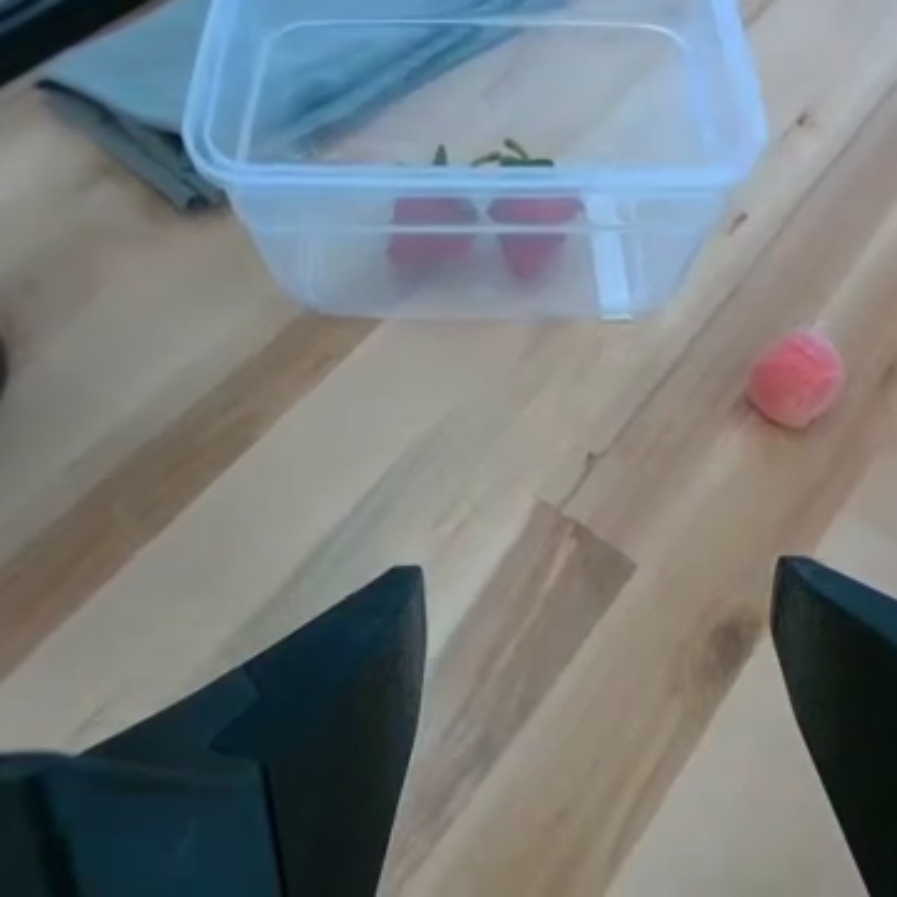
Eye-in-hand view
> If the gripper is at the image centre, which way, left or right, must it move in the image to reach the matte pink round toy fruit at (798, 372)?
Right.
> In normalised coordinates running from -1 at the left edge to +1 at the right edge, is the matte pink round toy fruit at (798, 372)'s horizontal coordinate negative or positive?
Positive.
